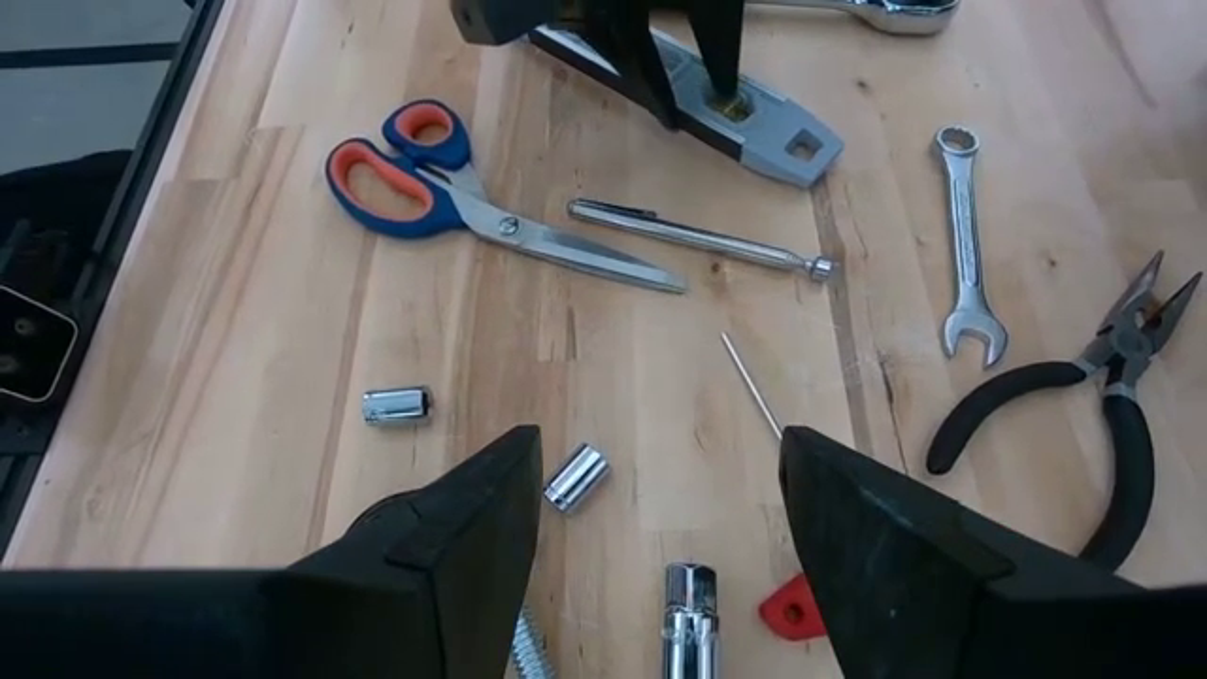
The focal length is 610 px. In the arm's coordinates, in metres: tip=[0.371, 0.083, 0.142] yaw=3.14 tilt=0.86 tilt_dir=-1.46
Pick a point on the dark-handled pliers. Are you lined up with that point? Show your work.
Dark-handled pliers: pixel (1138, 327)
Where the gripper would land if lowered vertically: (679, 558)
Gap right in the image ≈ 0.197 m
Gap up in the image ≈ 0.090 m
Image right, in the arm's axes = (cos(yaw), sin(yaw)) = (cos(3.14), sin(3.14)) = (-1.000, 0.002)
Image up, in the arm's axes = (-sin(yaw), cos(yaw)) = (-0.002, -1.000)
Move = gap right × image right + gap up × image up = 0.197 × (-1.000, 0.002) + 0.090 × (-0.002, -1.000) = (-0.197, -0.090) m
New position = tip + move = (0.371, 0.083) + (-0.197, -0.090) = (0.174, -0.007) m
Length of the move = √((-0.197)² + (-0.090)²) = 0.217 m
Lined up (within 0.02 m)? 0.217 ≥ 0.02, so no
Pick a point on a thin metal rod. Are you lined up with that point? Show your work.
Thin metal rod: pixel (768, 415)
Where the gripper would land if lowered vertically: (679, 558)
Gap right in the image ≈ 0.040 m
Gap up in the image ≈ 0.059 m
Image right, in the arm's axes = (cos(yaw), sin(yaw)) = (cos(3.14), sin(3.14)) = (-1.000, 0.002)
Image up, in the arm's axes = (-sin(yaw), cos(yaw)) = (-0.002, -1.000)
Move = gap right × image right + gap up × image up = 0.040 × (-1.000, 0.002) + 0.059 × (-0.002, -1.000) = (-0.040, -0.059) m
New position = tip + move = (0.371, 0.083) + (-0.040, -0.059) = (0.331, 0.024) m
Length of the move = √((-0.040)² + (-0.059)²) = 0.071 m
Lined up (within 0.02 m)? 0.071 ≥ 0.02, so no
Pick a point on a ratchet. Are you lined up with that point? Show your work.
Ratchet: pixel (634, 219)
Where the gripper would land if lowered vertically: (679, 558)
Gap right in the image ≈ -0.013 m
Gap up in the image ≈ 0.158 m
Image right, in the arm's axes = (cos(yaw), sin(yaw)) = (cos(3.14), sin(3.14)) = (-1.000, 0.002)
Image up, in the arm's axes = (-sin(yaw), cos(yaw)) = (-0.002, -1.000)
Move = gap right × image right + gap up × image up = -0.013 × (-1.000, 0.002) + 0.158 × (-0.002, -1.000) = (0.013, -0.158) m
New position = tip + move = (0.371, 0.083) + (0.013, -0.158) = (0.384, -0.075) m
Length of the move = √(0.013² + (-0.158)²) = 0.159 m
Lined up (within 0.02 m)? 0.159 ≥ 0.02, so no
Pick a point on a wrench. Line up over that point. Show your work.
Wrench: pixel (974, 321)
Where the gripper would land if lowered vertically: (679, 558)
Gap right in the image ≈ 0.133 m
Gap up in the image ≈ 0.097 m
Image right, in the arm's axes = (cos(yaw), sin(yaw)) = (cos(3.14), sin(3.14)) = (-1.000, 0.002)
Image up, in the arm's axes = (-sin(yaw), cos(yaw)) = (-0.002, -1.000)
Move = gap right × image right + gap up × image up = 0.133 × (-1.000, 0.002) + 0.097 × (-0.002, -1.000) = (-0.133, -0.097) m
New position = tip + move = (0.371, 0.083) + (-0.133, -0.097) = (0.238, -0.014) m
Length of the move = √((-0.133)² + (-0.097)²) = 0.165 m
Lined up before moving (within 0.02 m)? 0.165 ≥ 0.02, so no
